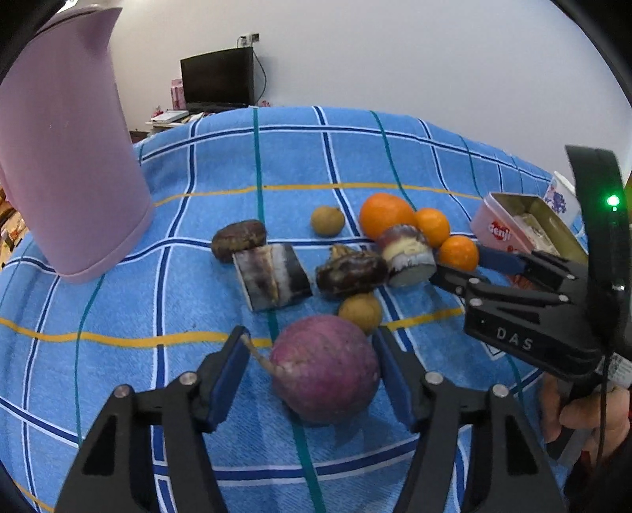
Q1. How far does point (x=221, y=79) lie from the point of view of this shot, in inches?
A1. 48.2 inches.

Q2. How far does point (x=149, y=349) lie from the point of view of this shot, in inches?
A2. 4.6 inches.

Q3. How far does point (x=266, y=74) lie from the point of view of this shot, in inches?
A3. 47.4 inches.

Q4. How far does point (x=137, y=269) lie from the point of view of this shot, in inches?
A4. 6.2 inches.

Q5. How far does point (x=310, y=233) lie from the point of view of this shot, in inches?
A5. 7.7 inches.

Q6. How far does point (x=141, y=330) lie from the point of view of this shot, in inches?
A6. 4.9 inches.

